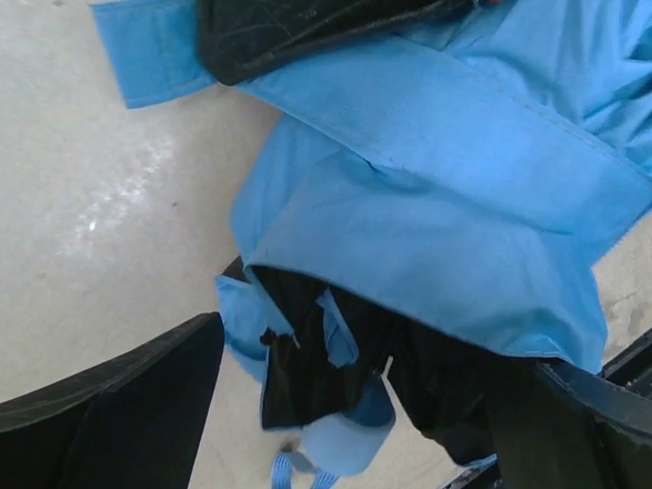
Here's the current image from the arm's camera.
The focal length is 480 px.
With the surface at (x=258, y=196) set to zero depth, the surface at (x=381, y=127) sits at -32 mm.
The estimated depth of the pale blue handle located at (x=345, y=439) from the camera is 147 mm.
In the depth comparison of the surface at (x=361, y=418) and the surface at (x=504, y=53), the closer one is the surface at (x=504, y=53).
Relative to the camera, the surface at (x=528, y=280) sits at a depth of 106 mm.
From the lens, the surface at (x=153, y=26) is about 134 mm away.
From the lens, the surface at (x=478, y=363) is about 127 mm away.
